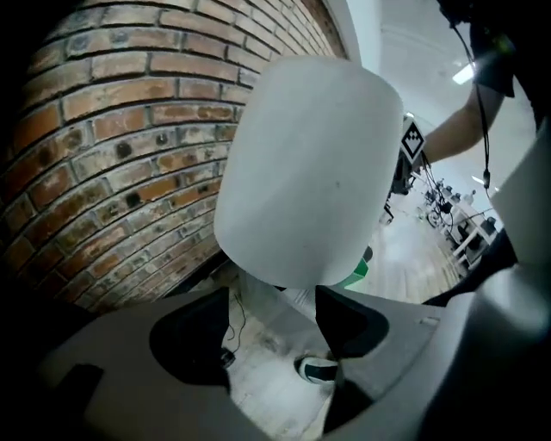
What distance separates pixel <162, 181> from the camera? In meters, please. approximately 0.263 m
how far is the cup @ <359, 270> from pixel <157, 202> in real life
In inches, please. approximately 21.8 in
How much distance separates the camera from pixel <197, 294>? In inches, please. approximately 2.7 in
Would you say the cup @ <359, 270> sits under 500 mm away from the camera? yes
